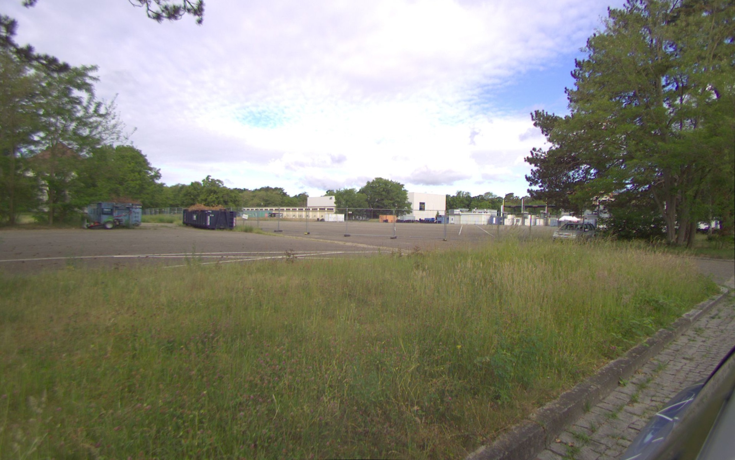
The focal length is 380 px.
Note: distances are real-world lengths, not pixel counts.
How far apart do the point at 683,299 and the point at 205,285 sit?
833cm

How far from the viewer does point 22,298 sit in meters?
4.52

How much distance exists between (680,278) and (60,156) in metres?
29.1

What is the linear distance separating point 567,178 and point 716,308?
23.7 meters

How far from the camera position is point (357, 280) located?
578 cm

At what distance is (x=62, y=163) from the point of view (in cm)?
2002

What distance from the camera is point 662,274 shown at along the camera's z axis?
7602 millimetres

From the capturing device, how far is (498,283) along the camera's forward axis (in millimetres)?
5960

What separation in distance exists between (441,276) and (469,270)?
50 cm

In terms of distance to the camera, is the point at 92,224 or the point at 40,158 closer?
the point at 40,158

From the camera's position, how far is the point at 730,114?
18025 millimetres

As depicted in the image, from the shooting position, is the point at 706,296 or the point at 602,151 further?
the point at 602,151

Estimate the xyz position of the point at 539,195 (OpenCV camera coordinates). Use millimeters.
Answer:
(13895, -2261, 29834)

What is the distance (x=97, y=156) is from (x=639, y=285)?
26660 millimetres

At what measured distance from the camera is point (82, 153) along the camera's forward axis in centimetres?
2377

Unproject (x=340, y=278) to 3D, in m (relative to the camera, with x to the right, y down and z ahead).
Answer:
(-0.38, 0.86, 6.48)

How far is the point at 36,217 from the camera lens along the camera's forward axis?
22.1 m

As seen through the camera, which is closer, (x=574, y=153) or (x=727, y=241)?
(x=727, y=241)

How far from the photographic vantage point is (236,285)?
5670 millimetres

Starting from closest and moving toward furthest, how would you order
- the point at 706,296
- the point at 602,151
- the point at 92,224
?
the point at 706,296, the point at 92,224, the point at 602,151

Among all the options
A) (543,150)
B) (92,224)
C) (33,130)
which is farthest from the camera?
(543,150)

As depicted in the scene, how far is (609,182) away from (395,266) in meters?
19.9

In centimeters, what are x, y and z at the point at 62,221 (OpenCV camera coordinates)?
(-1861, -24, 2358)
